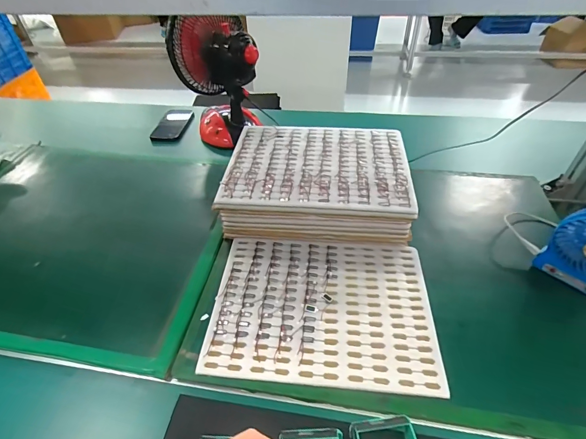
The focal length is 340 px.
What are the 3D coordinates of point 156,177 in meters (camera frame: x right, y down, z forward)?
(-0.299, -0.092, 0.740)

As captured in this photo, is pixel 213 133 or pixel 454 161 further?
pixel 454 161

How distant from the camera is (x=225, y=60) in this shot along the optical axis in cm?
70.8

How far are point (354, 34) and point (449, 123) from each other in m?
1.514

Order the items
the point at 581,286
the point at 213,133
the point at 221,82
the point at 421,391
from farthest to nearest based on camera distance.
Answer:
the point at 213,133, the point at 221,82, the point at 581,286, the point at 421,391

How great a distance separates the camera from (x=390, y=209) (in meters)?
0.526

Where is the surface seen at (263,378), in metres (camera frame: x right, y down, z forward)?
(-0.039, 0.205, 0.443)

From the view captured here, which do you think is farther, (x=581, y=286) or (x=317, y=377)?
(x=581, y=286)

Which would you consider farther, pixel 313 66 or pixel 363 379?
pixel 313 66

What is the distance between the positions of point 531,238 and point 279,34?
1.200 m

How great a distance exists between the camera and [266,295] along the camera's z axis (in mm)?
526

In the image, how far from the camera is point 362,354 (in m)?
0.462

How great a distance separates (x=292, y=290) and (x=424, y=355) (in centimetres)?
20.1

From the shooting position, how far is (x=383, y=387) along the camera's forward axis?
43.0 cm

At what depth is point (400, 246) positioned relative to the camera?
0.590 m

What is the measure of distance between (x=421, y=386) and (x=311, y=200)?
29.2 centimetres

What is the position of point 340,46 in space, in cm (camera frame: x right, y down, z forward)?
(20.0, -72.6, 142.9)

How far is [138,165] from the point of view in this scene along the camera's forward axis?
0.738 meters

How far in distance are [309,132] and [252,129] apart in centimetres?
11.4

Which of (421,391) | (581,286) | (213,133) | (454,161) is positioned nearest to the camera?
(421,391)

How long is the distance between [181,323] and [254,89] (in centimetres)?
118.5

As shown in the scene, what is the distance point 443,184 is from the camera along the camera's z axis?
0.754 metres

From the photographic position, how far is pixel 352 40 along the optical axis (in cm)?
253.8
